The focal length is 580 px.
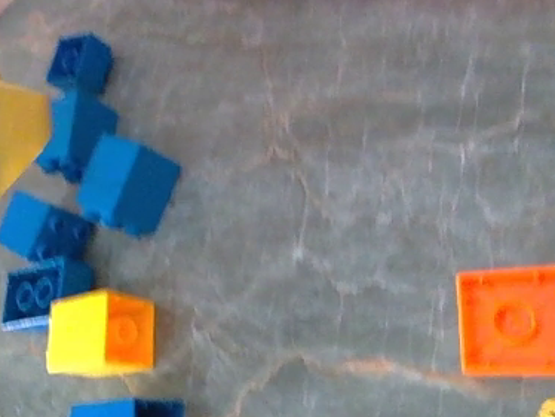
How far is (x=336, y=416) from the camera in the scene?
21.7cm

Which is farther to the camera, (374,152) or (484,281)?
(374,152)

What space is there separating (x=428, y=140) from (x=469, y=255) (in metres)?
0.050

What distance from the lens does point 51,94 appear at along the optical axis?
38.9cm

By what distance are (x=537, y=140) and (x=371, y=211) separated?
6.5cm

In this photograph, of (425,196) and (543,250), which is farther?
(425,196)

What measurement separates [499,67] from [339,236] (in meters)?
0.089

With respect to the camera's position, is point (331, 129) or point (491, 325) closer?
point (491, 325)

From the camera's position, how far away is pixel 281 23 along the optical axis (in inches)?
11.58

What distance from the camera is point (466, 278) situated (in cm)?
19.4

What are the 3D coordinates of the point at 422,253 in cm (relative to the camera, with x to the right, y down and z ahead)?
(5.3, 1.7, 22.0)

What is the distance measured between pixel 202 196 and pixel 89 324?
0.081 meters

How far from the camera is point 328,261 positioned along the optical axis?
23.9 cm

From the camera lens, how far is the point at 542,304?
0.605 ft

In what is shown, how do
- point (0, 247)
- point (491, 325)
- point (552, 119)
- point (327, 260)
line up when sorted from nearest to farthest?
point (491, 325), point (552, 119), point (327, 260), point (0, 247)

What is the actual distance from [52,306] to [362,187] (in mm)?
156

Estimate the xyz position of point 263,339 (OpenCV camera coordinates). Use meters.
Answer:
(-0.006, 0.055, 0.243)

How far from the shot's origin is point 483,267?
0.206m

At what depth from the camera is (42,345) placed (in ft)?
1.032

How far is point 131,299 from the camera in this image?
0.875ft

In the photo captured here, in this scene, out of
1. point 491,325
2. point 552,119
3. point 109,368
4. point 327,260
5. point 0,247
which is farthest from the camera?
point 0,247

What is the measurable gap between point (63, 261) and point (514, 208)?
212mm

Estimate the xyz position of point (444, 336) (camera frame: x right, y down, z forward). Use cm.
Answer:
(5.8, 4.5, 20.6)
